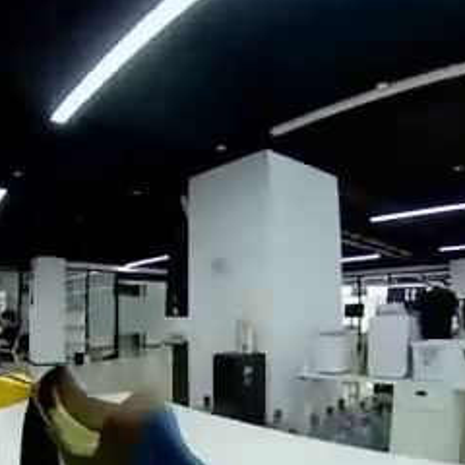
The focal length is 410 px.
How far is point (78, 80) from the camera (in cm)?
214.7
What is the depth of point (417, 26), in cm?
176.7
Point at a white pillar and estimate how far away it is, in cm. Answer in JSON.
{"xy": [264, 210], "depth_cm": 314.6}
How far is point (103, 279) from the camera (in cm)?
607.5
